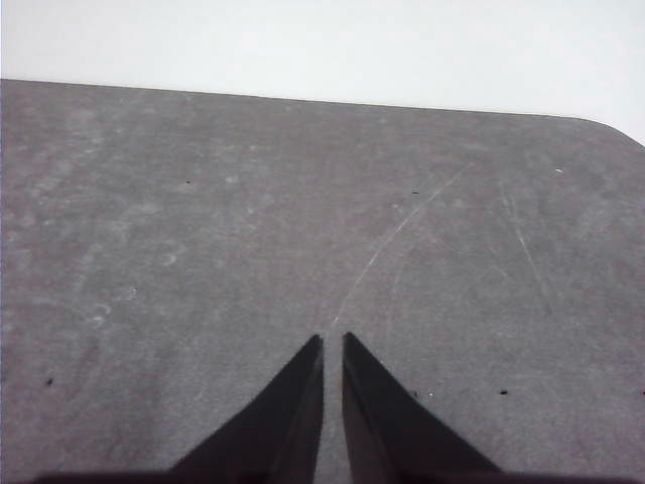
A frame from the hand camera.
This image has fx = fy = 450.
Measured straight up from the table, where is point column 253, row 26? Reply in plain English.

It's 3.6 inches up.

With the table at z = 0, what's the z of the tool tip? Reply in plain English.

The tips are 4.6 inches up.

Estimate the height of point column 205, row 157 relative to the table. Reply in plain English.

It's 0.0 inches up.

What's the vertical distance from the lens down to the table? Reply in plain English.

The camera is at 8.3 inches.

